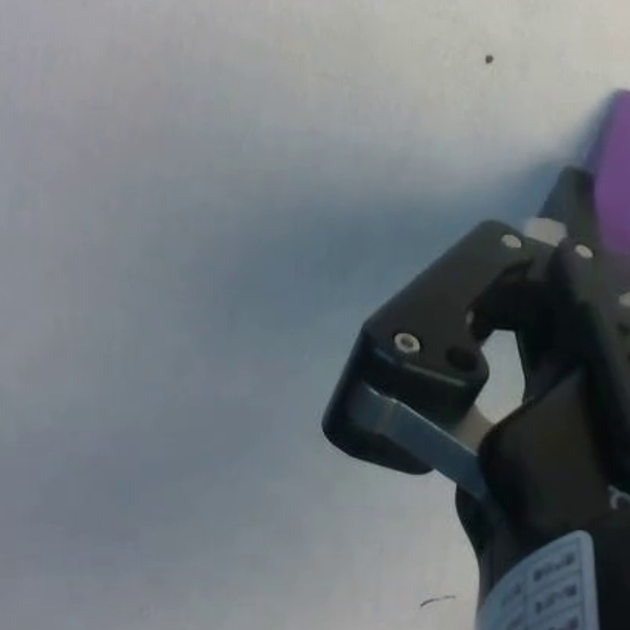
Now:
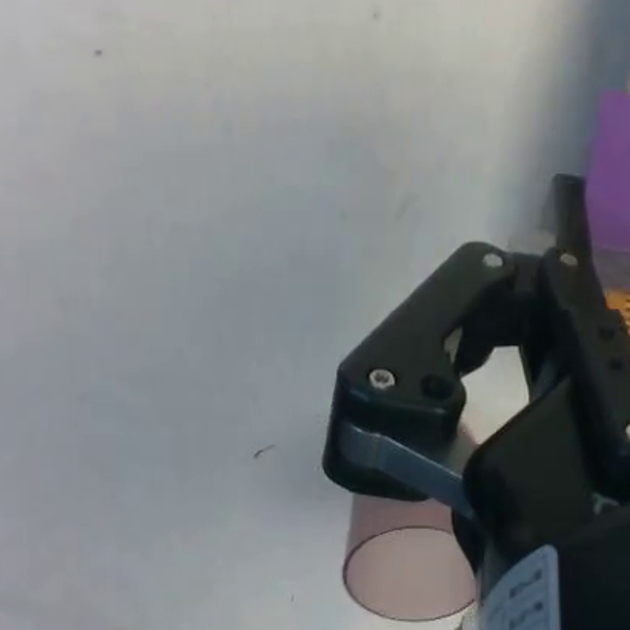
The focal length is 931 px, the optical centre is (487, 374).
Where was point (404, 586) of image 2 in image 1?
out of view
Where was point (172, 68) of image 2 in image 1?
[595, 89]
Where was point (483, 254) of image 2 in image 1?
moved
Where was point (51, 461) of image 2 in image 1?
[144, 555]
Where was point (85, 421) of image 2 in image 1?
[217, 516]
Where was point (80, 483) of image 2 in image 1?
[172, 587]
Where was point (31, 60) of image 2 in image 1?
[387, 20]
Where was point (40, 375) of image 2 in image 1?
[182, 449]
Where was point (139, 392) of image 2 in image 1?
[311, 495]
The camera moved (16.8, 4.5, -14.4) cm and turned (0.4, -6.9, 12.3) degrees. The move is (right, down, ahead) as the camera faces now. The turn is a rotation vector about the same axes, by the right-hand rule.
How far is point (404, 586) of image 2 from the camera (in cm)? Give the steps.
Same point in image 1: out of view, so can't triangulate
Estimated depth ≈ 45.2 cm
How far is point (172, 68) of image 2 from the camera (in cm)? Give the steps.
Same point in image 1: (595, 89)
Lens distortion: small
With the camera's turn undone = (595, 89) rotated by (-0.4, 6.9, -12.3) degrees = (645, 62)
Shift in x = 645 − 172 = 473 px
Pixels from centre = 645 − 487 = 158 px
Depth = (focal length × move right − pixels from centre × move ahead) ÷ shift = (931 × 16.8 − 158 × (-14.4)) ÷ 473 = (15640.8 − (-2275.2)) ÷ 473 = 17916 ÷ 473 = 37.9 cm
